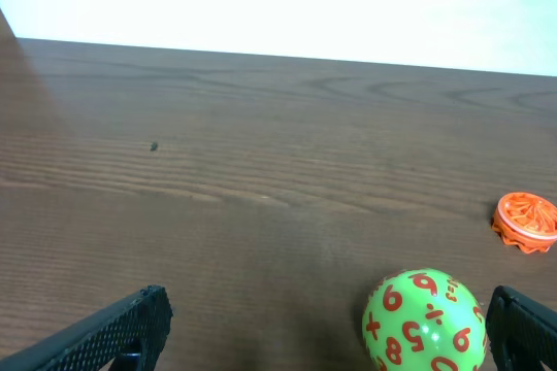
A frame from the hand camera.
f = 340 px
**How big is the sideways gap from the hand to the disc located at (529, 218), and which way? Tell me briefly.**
Estimate: 166 millimetres right.

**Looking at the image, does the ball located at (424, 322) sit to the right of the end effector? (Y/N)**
Y.

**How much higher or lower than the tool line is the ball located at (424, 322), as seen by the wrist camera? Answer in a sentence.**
You need 54 millimetres down.

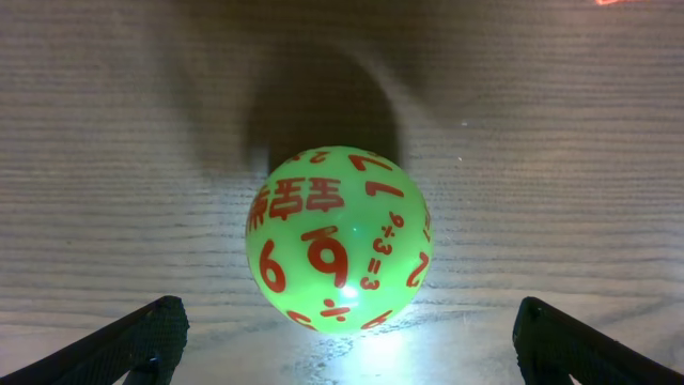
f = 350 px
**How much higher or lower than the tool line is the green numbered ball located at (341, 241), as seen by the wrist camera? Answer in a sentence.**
You need 18 millimetres up.

